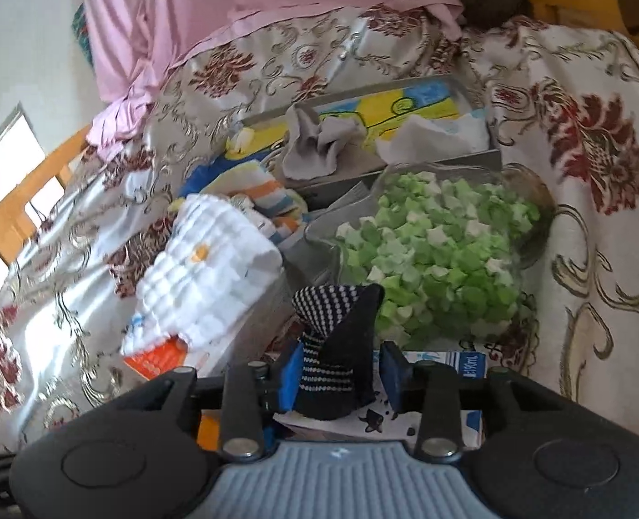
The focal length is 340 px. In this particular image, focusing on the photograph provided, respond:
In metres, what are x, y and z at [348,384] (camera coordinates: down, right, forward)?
(0.062, 0.014, 0.160)

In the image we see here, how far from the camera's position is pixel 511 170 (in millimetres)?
198

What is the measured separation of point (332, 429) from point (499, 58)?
56.3 cm

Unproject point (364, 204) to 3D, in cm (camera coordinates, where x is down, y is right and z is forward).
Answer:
(-4.0, 3.2, 24.2)

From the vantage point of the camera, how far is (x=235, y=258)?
0.222 meters

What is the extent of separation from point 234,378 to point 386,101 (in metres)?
0.467

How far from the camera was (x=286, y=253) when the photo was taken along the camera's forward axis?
256 mm

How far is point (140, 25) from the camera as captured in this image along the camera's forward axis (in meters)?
0.791

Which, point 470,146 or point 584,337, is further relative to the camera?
point 470,146

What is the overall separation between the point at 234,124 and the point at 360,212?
401mm

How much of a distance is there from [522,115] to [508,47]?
208 mm

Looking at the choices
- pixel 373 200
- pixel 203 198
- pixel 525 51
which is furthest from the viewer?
pixel 525 51

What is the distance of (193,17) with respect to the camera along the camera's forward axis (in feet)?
2.547

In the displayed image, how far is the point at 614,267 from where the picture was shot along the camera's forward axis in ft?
0.536

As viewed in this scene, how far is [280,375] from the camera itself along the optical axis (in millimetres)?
93

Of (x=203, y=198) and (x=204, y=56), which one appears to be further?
(x=204, y=56)

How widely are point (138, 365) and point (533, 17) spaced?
2.659 feet

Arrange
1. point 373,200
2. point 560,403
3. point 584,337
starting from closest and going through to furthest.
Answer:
point 560,403 → point 584,337 → point 373,200

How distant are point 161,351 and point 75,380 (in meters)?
0.136

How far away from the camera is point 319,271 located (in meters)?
0.259

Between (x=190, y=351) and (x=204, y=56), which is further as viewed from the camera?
(x=204, y=56)

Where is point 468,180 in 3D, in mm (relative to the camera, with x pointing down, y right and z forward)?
(-56, 103, 215)

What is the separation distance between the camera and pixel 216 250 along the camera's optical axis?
9.10 inches
